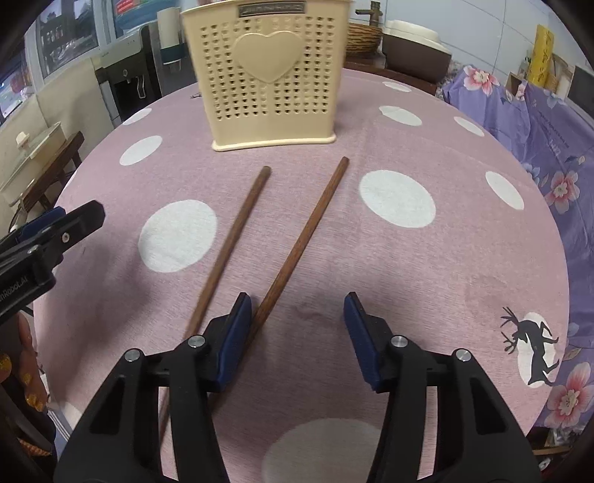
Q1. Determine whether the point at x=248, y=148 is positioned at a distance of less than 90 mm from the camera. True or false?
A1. false

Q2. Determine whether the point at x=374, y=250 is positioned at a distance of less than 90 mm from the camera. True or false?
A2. false

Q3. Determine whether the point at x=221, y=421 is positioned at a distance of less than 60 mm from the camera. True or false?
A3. false

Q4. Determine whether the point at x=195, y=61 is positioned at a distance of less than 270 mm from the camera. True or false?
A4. true

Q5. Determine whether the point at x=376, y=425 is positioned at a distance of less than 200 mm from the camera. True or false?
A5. true

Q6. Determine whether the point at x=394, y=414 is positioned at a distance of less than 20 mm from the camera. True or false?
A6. false

